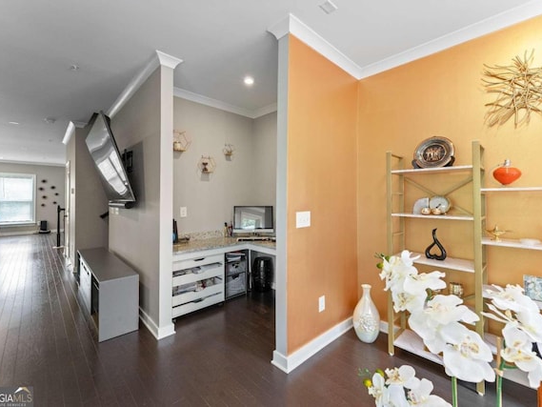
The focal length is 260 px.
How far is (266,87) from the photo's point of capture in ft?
10.4

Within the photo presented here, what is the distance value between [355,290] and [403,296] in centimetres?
230

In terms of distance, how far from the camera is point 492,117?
1987 mm

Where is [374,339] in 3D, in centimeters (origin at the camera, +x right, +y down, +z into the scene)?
(96, 126, 238)

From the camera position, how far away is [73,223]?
187 inches

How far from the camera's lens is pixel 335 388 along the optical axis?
181 centimetres

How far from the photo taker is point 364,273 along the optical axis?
2697 millimetres

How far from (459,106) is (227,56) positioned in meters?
2.10

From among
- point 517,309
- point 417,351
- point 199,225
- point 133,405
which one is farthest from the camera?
point 199,225

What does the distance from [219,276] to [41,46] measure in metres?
2.80

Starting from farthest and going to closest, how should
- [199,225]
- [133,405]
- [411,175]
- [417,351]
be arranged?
[199,225]
[411,175]
[417,351]
[133,405]

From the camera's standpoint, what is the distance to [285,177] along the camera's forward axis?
2027 mm

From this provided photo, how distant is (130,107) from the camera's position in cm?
324

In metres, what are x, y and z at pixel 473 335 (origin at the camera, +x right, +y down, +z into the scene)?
(0.42, 0.27, 0.52)

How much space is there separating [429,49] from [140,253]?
347 centimetres

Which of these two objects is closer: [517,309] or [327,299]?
[517,309]

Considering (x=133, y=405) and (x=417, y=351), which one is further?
(x=417, y=351)

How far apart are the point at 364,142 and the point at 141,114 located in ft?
8.05

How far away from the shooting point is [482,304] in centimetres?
177

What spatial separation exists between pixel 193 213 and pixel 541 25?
3681 mm

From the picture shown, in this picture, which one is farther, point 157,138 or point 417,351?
point 157,138

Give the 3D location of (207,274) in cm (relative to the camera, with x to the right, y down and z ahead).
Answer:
(-73, 81, 302)

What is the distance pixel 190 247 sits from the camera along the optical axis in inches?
116
